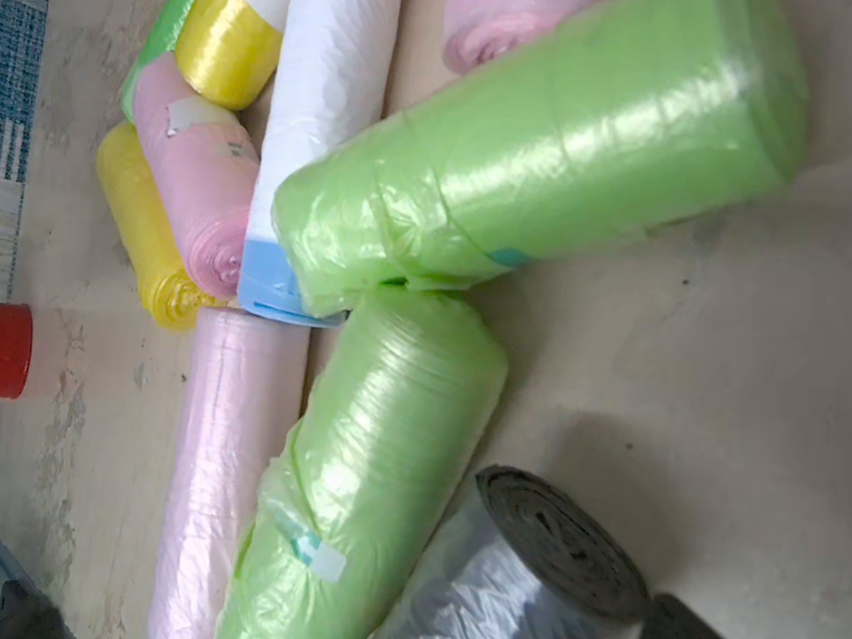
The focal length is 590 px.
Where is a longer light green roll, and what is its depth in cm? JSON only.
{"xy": [636, 124], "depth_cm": 12.1}
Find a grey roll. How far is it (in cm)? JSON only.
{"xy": [519, 603], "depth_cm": 13.4}
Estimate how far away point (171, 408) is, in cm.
35.2
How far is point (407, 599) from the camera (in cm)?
16.0
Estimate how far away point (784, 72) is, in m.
0.111
